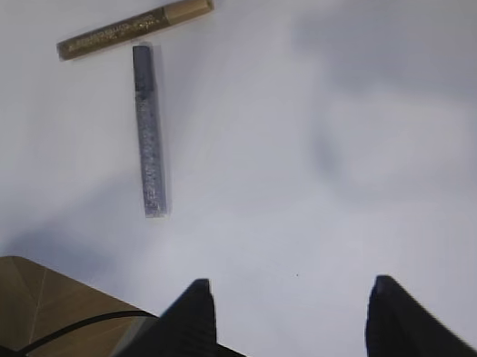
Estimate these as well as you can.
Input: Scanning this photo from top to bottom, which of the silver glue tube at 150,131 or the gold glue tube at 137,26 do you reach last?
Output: The silver glue tube.
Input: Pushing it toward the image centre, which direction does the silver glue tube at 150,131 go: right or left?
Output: Right.
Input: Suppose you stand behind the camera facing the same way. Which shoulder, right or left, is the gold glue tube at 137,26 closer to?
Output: Left.
